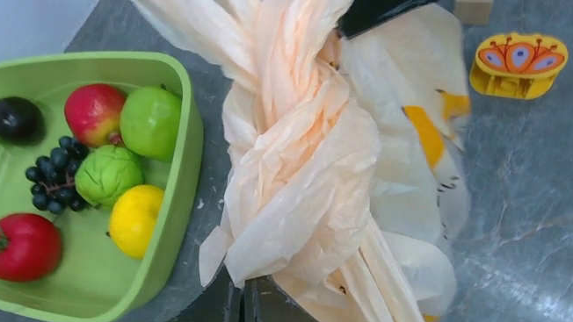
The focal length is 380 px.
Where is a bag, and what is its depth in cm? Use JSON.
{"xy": [314, 180], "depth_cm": 12.6}
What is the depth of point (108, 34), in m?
0.537
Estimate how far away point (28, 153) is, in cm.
51.8
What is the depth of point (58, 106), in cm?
51.6
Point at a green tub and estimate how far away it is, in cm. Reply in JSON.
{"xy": [102, 282], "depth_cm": 42.4}
